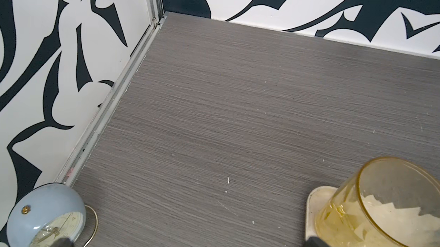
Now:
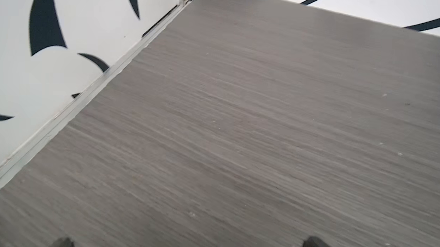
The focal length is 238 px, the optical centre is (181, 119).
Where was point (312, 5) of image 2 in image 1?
[234, 20]
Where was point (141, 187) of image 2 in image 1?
[148, 148]
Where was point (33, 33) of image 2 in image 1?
[77, 79]
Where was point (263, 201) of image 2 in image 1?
[202, 144]
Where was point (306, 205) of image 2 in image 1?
[220, 143]
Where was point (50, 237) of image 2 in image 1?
[116, 173]
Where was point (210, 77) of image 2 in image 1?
[175, 84]
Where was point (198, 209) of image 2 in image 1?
[174, 152]
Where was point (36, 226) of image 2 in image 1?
[108, 170]
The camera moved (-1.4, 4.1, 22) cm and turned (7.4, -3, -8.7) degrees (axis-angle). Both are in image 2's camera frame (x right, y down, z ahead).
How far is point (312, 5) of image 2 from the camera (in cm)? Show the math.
In image 1: (234, 20)
Lens distortion: small, but non-square pixels can throw off triangulation
Depth ≈ 38.1 cm
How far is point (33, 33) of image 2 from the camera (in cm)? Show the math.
In image 1: (77, 79)
Lens distortion: small, but non-square pixels can throw off triangulation
Depth ≈ 22.9 cm
